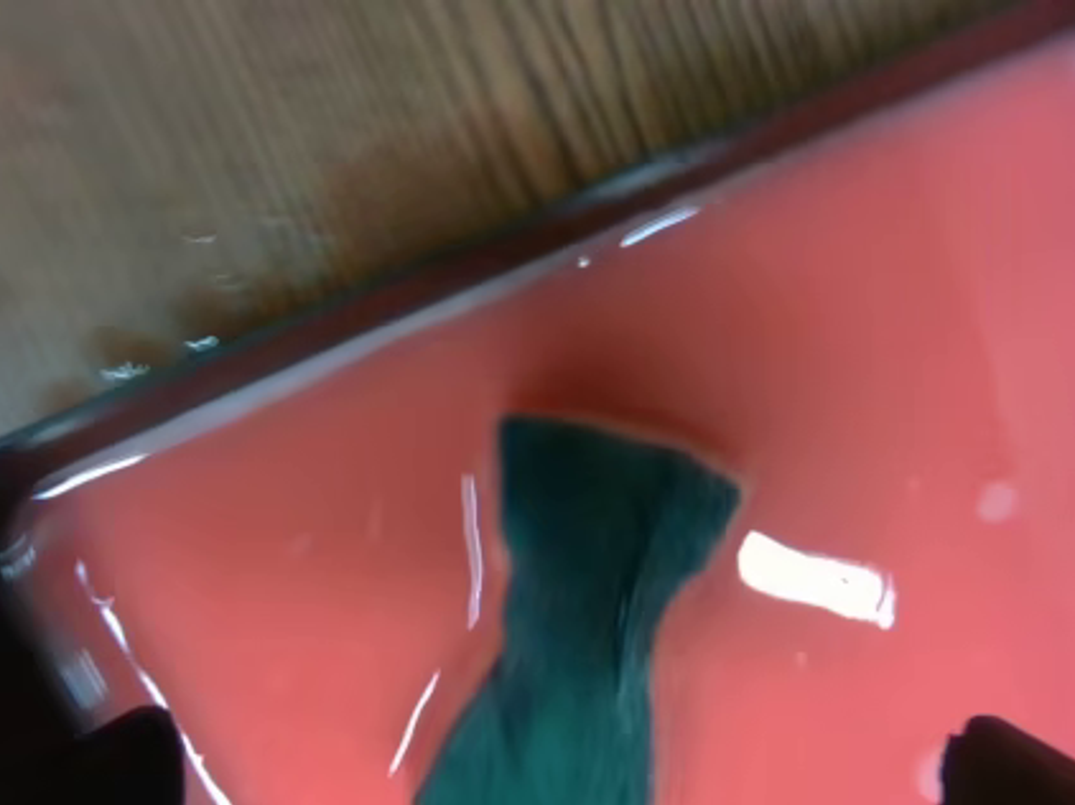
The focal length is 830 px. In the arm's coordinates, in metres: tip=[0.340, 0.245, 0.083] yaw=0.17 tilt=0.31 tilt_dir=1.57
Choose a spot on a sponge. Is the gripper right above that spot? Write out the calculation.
Sponge: at (617, 508)
Going straight down, the gripper lands at: (542, 586)
Offset right in the image ≈ 0.014 m
Offset up in the image ≈ 0.016 m
Image right, in the arm's axes = (cos(yaw), sin(yaw)) = (cos(0.17), sin(0.17)) = (0.986, 0.169)
Image up, in the arm's axes = (-sin(yaw), cos(yaw)) = (-0.169, 0.986)
Move = offset right × image right + offset up × image up = 0.014 × (0.986, 0.169) + 0.016 × (-0.169, 0.986) = (0.011, 0.018) m
Goal = tip + move = (0.340, 0.245) + (0.011, 0.018) = (0.351, 0.263) m
Distance to move = √(0.011² + 0.018²) = 0.021 m
Lined up (within 0.02 m)? 0.021 ≥ 0.02, so no
